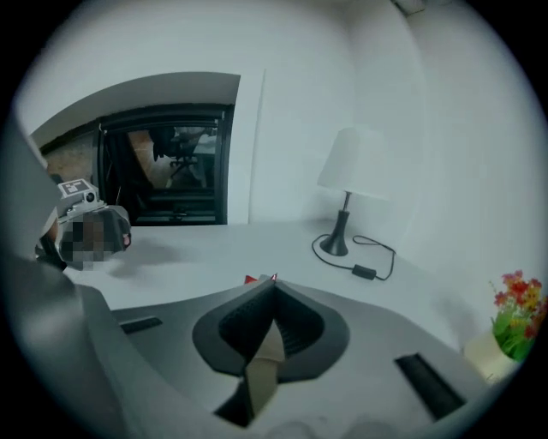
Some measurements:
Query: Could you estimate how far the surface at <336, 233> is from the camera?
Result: Roughly 38.8 centimeters from the viewpoint.
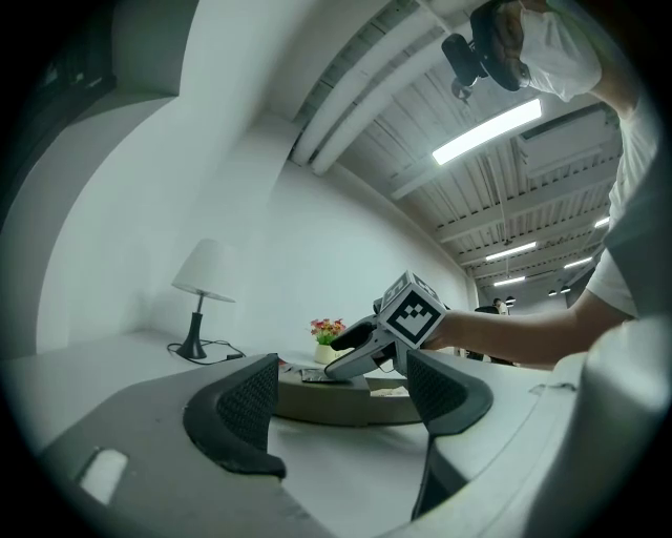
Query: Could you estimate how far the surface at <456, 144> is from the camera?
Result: Roughly 99.2 centimeters from the viewpoint.
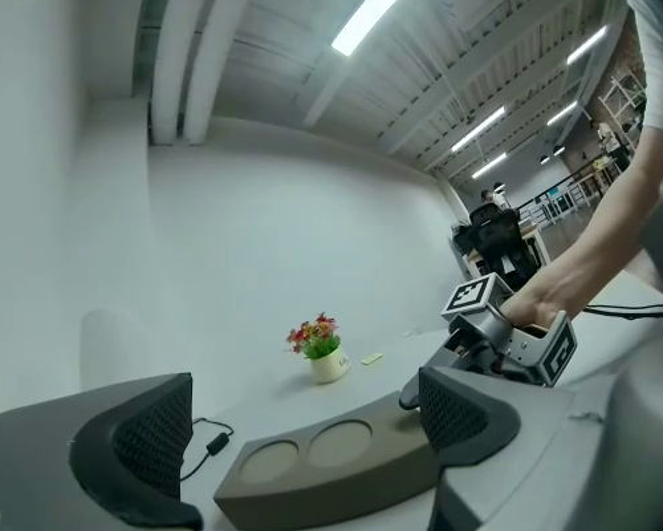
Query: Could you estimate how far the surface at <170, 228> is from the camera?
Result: Roughly 87.0 centimeters from the viewpoint.
